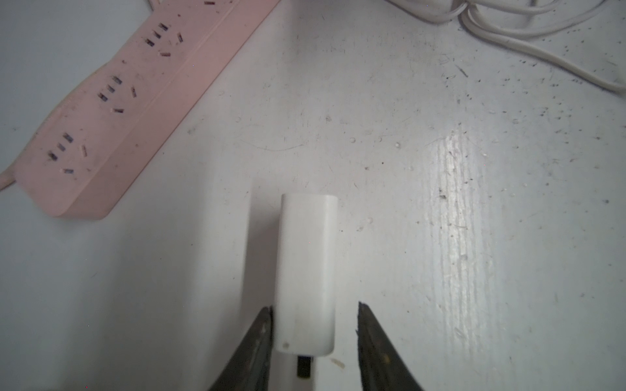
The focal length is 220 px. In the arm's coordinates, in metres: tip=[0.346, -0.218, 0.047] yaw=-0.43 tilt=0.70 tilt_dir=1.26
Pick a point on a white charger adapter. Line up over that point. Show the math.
White charger adapter: pixel (306, 264)
Going straight down, the gripper lands at: (311, 315)
Error right in the image ≈ -0.001 m
Error up in the image ≈ 0.021 m
Image right, in the arm's axes = (cos(yaw), sin(yaw)) = (cos(-0.43), sin(-0.43)) = (0.909, -0.417)
Image up, in the arm's axes = (-sin(yaw), cos(yaw)) = (0.417, 0.909)
Move = error right × image right + error up × image up = -0.001 × (0.909, -0.417) + 0.021 × (0.417, 0.909) = (0.008, 0.020) m
Target = tip + move = (0.346, -0.218) + (0.008, 0.020) = (0.354, -0.198) m
Length of the move = √(0.008² + 0.020²) = 0.022 m
Lined up before moving (within 0.02 m)? 0.022 ≥ 0.02, so no
